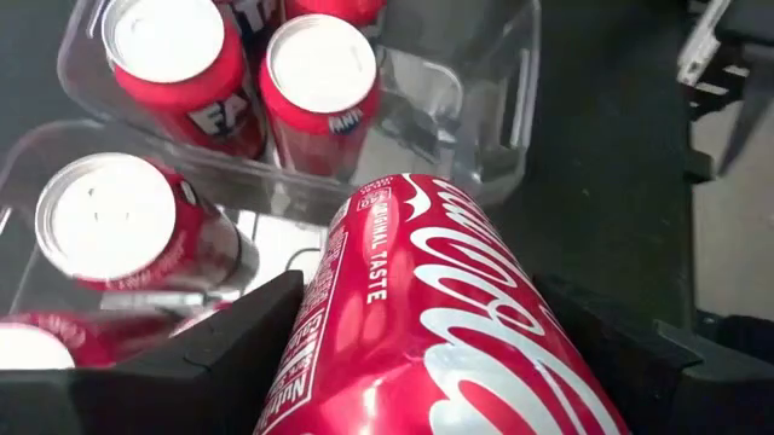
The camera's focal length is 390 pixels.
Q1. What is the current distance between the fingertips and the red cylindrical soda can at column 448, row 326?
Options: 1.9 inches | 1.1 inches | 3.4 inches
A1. 1.9 inches

